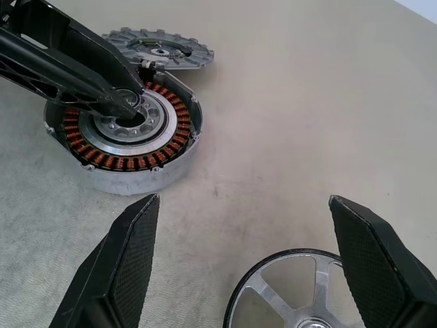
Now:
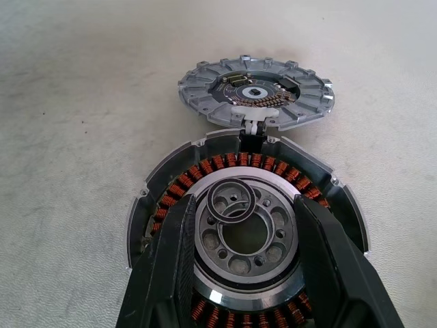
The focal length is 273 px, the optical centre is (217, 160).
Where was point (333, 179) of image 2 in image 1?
[193, 98]
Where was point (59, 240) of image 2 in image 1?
out of view
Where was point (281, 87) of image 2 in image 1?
[181, 52]
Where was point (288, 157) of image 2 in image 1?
[170, 87]
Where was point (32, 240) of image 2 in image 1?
out of view
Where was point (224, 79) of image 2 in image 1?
[140, 41]
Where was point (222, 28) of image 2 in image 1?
[149, 10]
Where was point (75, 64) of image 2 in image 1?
hidden
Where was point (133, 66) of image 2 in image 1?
hidden
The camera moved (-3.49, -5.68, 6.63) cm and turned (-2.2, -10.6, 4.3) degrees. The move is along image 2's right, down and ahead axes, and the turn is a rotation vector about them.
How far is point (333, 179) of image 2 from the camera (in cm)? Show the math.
In image 1: (193, 98)
Lens distortion: small
Corrected for the turn = (193, 98) rotated by (2.2, 10.6, -4.3) degrees = (239, 87)
Parallax in x = 239 − 333 = -94 px
Pixels from centre = 239 − 217 = 22 px
Depth = (focal length × move right − pixels from centre × move ahead) ÷ parallax = (273 × (-3.49) − 22 × 6.63) ÷ (-94) = (-952.77 − 145.86) ÷ (-94) = -1098.63 ÷ (-94) = 11.7 cm
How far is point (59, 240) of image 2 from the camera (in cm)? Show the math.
In image 1: out of view, so can't triangulate
Estimated depth ≈ 12.4 cm
